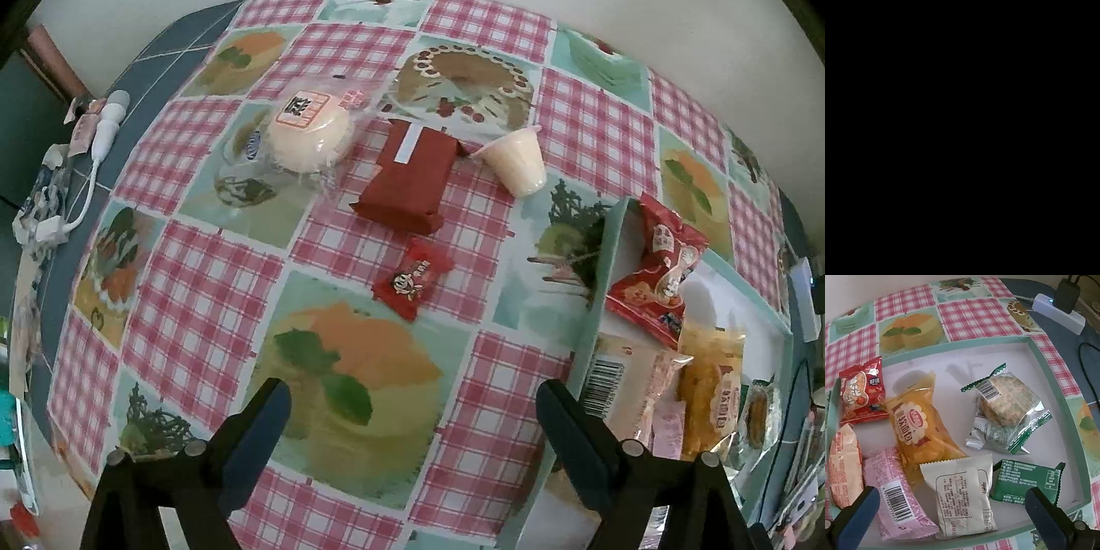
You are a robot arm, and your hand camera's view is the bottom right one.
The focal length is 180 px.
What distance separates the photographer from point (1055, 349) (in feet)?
0.842

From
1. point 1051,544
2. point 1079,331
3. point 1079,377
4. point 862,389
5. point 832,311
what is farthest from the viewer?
point 832,311

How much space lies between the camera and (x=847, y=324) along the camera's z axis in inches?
11.22

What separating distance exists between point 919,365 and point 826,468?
0.200 m

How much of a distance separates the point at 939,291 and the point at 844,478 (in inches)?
14.84

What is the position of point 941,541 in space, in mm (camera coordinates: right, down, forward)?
(-19, 130, 141)

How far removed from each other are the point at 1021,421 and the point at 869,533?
21.1 centimetres

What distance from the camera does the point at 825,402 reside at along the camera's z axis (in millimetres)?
227

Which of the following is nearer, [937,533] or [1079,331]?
[937,533]

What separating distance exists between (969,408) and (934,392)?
49 mm

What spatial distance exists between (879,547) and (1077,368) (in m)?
0.379

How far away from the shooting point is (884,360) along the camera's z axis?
0.214 m

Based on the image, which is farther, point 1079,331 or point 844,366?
point 1079,331

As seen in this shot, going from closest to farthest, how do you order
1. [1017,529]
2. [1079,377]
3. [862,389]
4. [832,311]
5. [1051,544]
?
[1051,544]
[1017,529]
[862,389]
[1079,377]
[832,311]

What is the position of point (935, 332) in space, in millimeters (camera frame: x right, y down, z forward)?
(-42, -136, 270)

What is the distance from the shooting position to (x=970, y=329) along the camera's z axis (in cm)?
27.1

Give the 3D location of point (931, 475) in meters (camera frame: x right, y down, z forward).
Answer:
(-0.028, 0.057, 0.149)

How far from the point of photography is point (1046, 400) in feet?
0.695

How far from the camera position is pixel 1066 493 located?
16.5 centimetres

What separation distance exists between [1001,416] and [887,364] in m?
0.166

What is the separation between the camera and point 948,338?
26.2 cm

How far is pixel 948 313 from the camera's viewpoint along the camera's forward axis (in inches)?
11.39

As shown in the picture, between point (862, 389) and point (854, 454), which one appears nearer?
point (854, 454)
